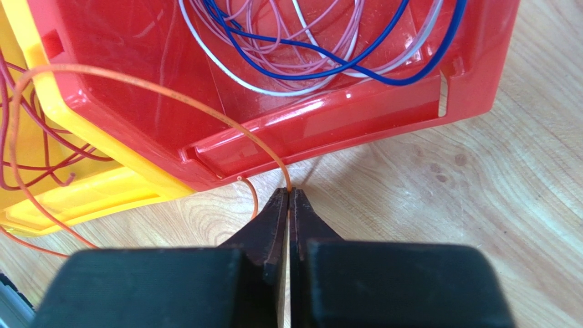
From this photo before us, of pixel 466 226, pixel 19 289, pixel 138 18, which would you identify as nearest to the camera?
pixel 138 18

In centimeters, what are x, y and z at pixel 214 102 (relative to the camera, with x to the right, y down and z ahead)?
(-3.7, -3.1, 14.9)

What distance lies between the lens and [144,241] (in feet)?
0.613

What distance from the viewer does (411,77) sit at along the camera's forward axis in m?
0.087

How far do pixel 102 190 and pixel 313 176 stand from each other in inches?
3.97

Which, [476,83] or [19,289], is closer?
[476,83]

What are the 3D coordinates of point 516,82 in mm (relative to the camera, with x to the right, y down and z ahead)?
(94, -33, 120)

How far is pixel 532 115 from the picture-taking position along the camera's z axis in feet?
0.394

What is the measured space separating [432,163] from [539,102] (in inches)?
1.85

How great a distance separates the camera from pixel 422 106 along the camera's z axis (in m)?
0.097

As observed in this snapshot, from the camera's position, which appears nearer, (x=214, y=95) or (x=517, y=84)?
(x=517, y=84)

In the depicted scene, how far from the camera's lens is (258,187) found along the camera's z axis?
15.9 centimetres

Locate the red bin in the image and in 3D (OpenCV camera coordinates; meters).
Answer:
(355, 120), at (0.024, -0.015, 0.103)

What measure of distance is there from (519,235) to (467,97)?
3.10 inches

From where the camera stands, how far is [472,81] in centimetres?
8.5

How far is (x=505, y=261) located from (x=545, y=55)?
8.9cm

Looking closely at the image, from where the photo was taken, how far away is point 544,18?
11.5 cm

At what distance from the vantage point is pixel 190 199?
0.173 meters
